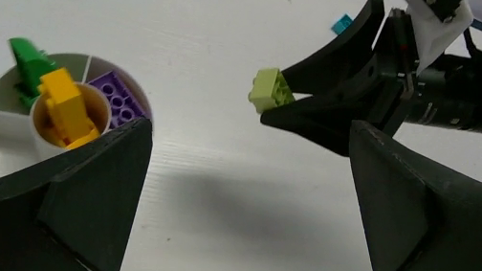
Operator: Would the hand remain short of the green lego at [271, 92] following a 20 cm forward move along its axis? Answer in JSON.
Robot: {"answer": false}
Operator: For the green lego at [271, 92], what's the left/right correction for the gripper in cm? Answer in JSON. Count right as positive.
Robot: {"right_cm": 1.1}
